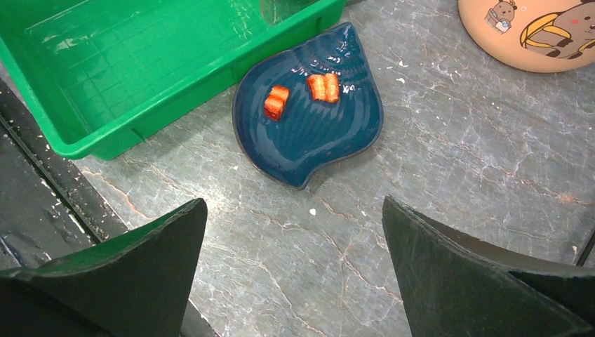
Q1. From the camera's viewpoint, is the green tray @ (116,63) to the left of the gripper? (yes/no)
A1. yes

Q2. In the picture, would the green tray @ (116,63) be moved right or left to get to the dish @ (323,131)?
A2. right

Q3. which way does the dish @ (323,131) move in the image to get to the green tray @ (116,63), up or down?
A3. up

